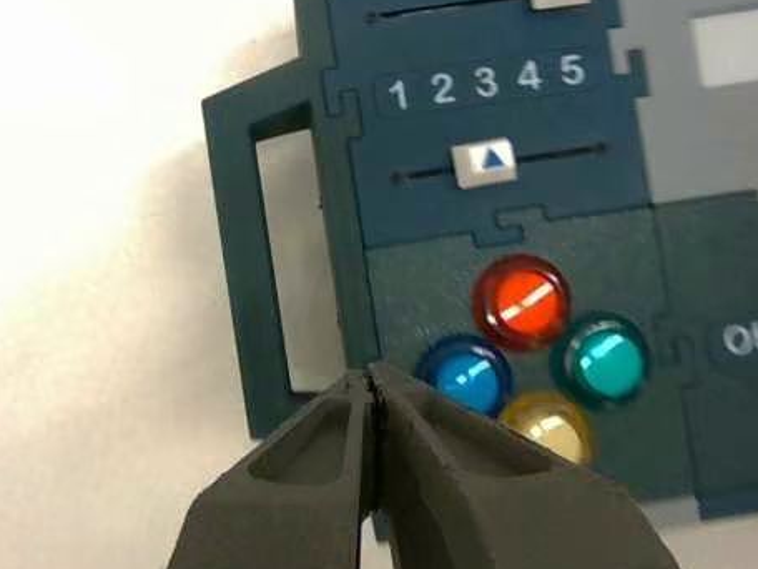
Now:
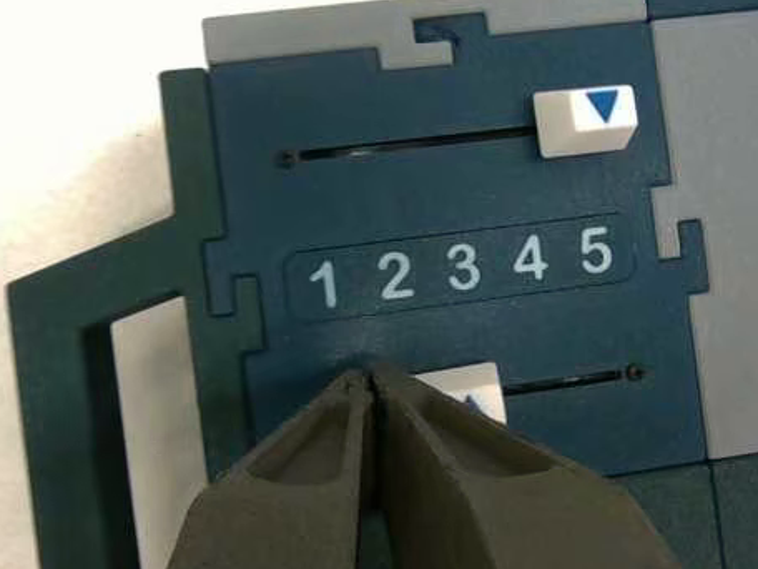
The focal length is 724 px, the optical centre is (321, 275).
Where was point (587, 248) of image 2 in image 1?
[566, 69]
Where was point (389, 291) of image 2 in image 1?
[439, 98]
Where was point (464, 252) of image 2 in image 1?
[486, 72]
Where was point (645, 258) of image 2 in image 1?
[606, 74]
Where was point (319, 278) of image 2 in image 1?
[395, 91]
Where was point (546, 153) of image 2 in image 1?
[535, 6]
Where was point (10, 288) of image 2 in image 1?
[204, 102]
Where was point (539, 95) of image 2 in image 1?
out of view
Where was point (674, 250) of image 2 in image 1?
[624, 69]
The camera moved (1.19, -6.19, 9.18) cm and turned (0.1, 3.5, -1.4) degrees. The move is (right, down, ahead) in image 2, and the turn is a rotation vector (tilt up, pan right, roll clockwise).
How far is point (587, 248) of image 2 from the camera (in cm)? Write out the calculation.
Same point in image 1: (566, 69)
Lens distortion: small
Corrected for the turn = (566, 69) rotated by (-0.1, -3.5, 1.4) degrees = (522, 80)
Shift in y = 80 - 248 = -168 px
Pixels from centre = 80 - 275 = -195 px
Depth = (focal length * move down - pixels from centre * move ahead) / shift = (724 * (-6.19) - (-195) * 9.18) / (-168) = (-4481.56 - (-1790.1)) / (-168) = -2691.46 / (-168) = 16.0 cm
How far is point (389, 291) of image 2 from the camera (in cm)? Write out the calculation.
Same point in image 1: (439, 98)
Lens distortion: small
Corrected for the turn = (439, 98) rotated by (-0.1, -3.5, 1.4) degrees = (398, 103)
Shift in y = 103 - 291 = -188 px
Pixels from centre = 103 - 275 = -172 px
Depth = (focal length * move down - pixels from centre * move ahead) / shift = (724 * (-6.19) - (-172) * 9.18) / (-188) = (-4481.56 - (-1578.96)) / (-188) = -2902.6 / (-188) = 15.4 cm
